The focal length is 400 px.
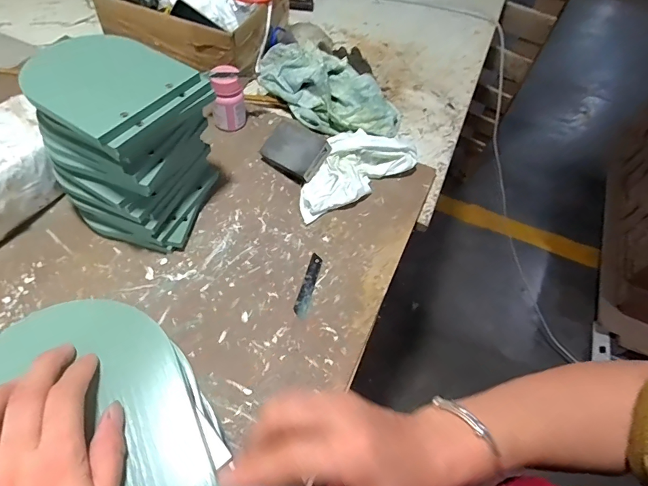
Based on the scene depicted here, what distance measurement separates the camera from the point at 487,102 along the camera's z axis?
65.51 inches

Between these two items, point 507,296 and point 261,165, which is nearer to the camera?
point 261,165

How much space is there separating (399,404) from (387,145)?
1075 millimetres

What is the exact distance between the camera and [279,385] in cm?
47.5

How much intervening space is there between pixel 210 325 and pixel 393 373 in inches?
43.32

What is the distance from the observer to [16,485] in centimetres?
19.2

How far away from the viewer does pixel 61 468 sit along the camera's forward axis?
19.7 cm

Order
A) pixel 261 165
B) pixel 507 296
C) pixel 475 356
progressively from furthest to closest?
pixel 507 296 > pixel 475 356 > pixel 261 165

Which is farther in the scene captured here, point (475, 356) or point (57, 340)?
point (475, 356)

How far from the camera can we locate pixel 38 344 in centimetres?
27.0

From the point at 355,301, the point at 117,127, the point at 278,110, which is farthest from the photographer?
the point at 278,110

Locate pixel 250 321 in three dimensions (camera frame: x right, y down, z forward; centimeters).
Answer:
(-9.6, 10.2, 51.8)

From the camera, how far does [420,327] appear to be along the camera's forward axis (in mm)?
1491

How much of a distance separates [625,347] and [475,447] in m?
1.515

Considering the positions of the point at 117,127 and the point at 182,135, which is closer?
the point at 117,127

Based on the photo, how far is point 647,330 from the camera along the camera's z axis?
56.91 inches

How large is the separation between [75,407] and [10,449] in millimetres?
34

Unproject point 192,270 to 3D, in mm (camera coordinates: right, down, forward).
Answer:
(-185, 39, 554)

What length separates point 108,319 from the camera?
28.7 cm

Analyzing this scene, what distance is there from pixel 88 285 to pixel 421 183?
1.750 feet

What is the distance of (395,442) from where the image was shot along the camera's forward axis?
9.68 inches

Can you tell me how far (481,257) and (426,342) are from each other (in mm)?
505

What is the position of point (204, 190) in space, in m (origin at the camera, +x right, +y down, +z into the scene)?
(-0.184, -0.080, 0.603)
